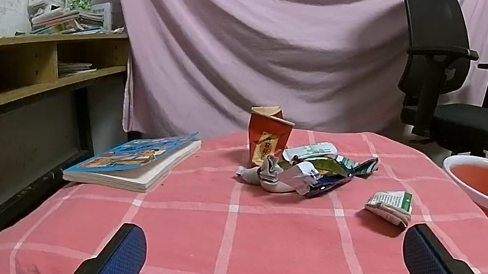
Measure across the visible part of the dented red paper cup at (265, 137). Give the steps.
True size ≈ 5.6 cm
Opposite edges: (248, 137), (289, 137)
Apparent size = 289 - 248 = 41 px
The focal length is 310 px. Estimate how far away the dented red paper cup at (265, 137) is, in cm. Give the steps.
Distance = focal length × true size / apparent size = 310 × 5.6 / 41 = 42.3 cm
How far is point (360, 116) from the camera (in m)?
1.268
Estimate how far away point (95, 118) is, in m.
1.340
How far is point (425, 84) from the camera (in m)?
0.831
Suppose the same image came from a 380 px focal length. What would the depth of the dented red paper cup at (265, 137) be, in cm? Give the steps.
Distance = focal length × true size / apparent size = 380 × 5.6 / 41 = 51.9 cm
